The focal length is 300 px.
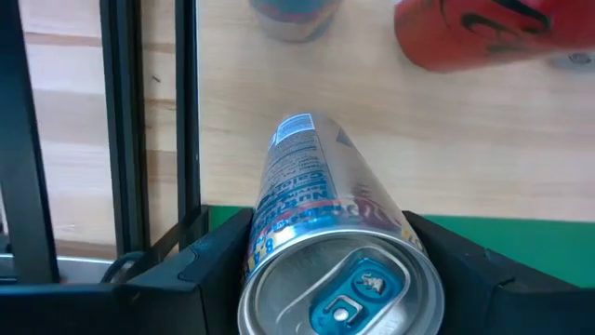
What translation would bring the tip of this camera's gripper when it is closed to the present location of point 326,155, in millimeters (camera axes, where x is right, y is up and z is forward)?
(0, 25, 1)

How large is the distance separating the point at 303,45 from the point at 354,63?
35 millimetres

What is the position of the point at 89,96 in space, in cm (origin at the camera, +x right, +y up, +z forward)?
(-17.4, 6.2, 24.6)

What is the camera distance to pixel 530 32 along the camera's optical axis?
3.67 inches

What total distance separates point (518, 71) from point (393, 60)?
0.08 m

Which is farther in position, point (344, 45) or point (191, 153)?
point (191, 153)

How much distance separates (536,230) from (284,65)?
22.0 centimetres

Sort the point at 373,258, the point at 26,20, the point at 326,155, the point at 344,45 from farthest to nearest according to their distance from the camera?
the point at 26,20
the point at 344,45
the point at 326,155
the point at 373,258

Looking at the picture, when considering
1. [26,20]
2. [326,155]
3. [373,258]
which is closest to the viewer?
[373,258]

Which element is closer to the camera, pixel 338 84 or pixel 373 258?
pixel 373 258

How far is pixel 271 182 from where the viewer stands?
0.333 feet

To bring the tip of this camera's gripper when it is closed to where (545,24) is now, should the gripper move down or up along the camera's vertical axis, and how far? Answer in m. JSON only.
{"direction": "up", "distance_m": 0.062}

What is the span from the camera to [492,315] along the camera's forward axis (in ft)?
0.20

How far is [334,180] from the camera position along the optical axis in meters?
0.09

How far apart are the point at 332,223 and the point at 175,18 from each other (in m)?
0.23

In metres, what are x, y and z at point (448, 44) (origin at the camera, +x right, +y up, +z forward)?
(0.067, 0.057, 0.136)

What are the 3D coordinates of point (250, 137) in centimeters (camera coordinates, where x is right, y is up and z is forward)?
(-3.4, 2.3, 20.5)

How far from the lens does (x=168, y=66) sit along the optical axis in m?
0.24

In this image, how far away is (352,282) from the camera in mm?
73

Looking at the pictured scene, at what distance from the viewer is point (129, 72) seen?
0.747 ft

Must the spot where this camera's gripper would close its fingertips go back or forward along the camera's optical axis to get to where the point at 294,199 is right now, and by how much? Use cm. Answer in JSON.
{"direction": "back", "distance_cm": 2.7}

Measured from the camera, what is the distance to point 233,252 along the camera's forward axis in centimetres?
7.7

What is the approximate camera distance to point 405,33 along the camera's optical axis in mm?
171

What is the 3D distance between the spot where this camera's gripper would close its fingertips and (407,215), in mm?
28

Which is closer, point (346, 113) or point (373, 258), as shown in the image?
point (373, 258)

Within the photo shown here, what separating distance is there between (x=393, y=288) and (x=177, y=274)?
1.97 inches
